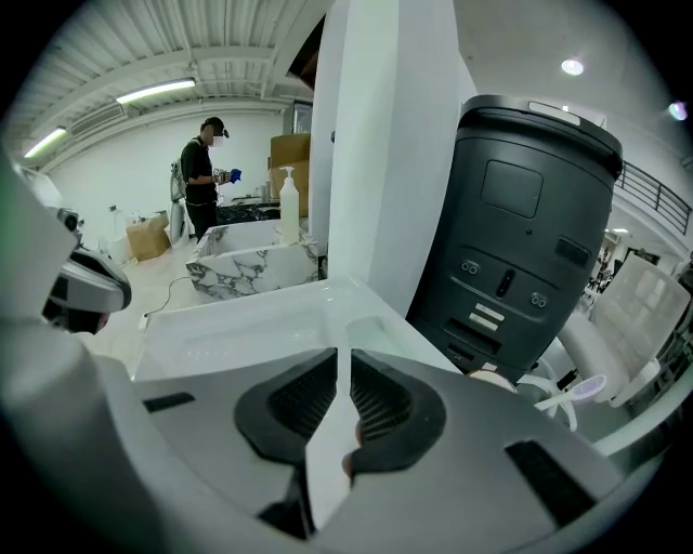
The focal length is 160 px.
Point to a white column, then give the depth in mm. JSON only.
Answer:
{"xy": [379, 131], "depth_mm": 243}

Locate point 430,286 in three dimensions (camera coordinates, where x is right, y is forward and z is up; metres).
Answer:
(0.297, 0.542, -0.052)

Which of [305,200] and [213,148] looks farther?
[213,148]

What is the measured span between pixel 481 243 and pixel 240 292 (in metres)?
0.79

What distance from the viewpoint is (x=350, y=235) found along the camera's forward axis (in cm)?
39.7

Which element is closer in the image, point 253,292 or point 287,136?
point 253,292

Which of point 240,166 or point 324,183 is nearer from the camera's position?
point 324,183

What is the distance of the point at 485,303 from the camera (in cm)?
41.0

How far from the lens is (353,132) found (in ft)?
0.98

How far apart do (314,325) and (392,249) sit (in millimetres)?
244

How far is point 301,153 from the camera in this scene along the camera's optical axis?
108.6 centimetres

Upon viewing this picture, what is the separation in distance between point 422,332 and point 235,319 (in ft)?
2.08

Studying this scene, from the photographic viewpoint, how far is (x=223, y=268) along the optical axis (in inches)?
17.93

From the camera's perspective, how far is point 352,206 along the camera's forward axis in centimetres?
36.5

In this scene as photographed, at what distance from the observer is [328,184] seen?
1111 mm

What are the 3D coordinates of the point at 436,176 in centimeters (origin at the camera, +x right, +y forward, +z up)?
(22.1, 33.8, 23.3)

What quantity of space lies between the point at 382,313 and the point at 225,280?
50.8cm

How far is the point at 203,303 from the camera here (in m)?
0.46
